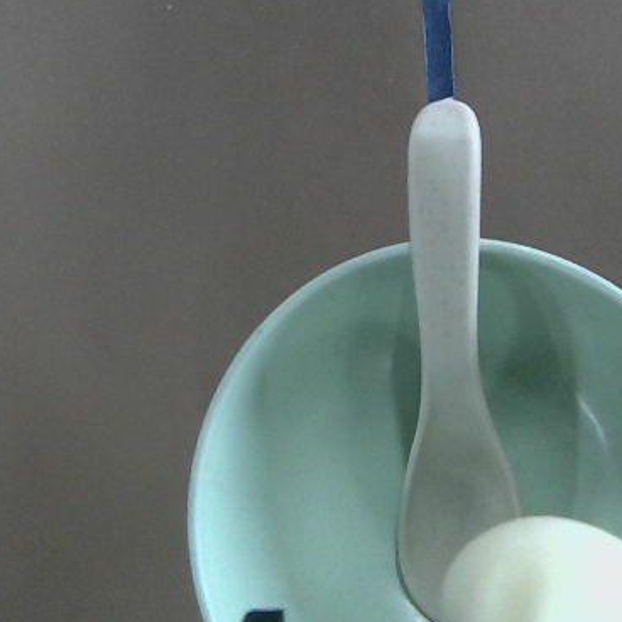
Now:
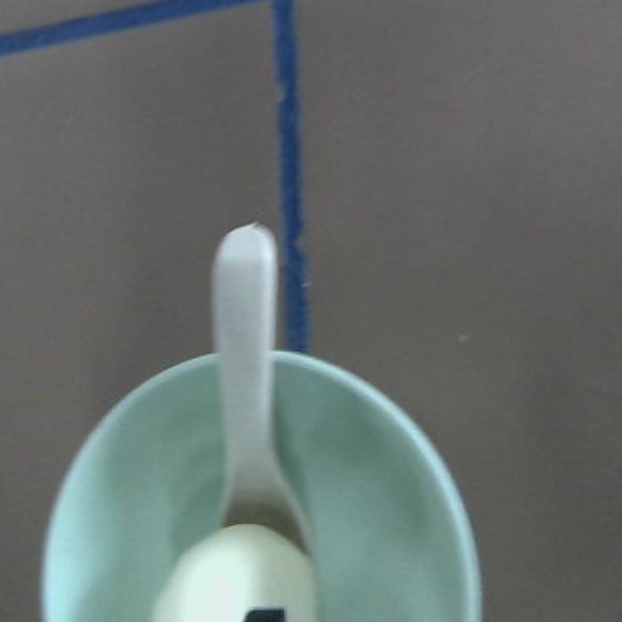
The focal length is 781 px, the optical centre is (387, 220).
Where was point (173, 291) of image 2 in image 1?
[300, 199]
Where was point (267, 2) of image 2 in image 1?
out of view
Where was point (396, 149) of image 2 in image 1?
[569, 32]
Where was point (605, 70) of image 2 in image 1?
out of view
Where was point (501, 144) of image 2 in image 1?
out of view
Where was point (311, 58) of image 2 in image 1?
out of view
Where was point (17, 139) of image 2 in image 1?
[105, 31]
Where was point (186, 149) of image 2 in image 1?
[313, 38]
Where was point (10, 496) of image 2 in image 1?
[104, 438]
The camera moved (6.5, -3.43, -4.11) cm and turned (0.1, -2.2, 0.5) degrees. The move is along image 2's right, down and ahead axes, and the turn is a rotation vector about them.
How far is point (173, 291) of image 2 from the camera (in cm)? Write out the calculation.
Same point in image 1: (300, 199)
Lens distortion: small
Without the rotation = (300, 199) rotated by (-0.1, 2.2, -0.5) degrees = (330, 201)
Disparity in x = 330 − 173 = 157 px
Pixels from centre = 330 − 387 = -57 px
Depth = (focal length × move right − pixels from centre × move ahead) ÷ disparity = (781 × 6.5 − (-57) × (-4.11)) ÷ 157 = (5076.5 − 234.27) ÷ 157 = 4842.23 ÷ 157 = 30.8 cm
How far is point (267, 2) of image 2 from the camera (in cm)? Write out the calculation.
Same point in image 1: out of view, so can't triangulate
Depth by eye ≈ 31.5 cm
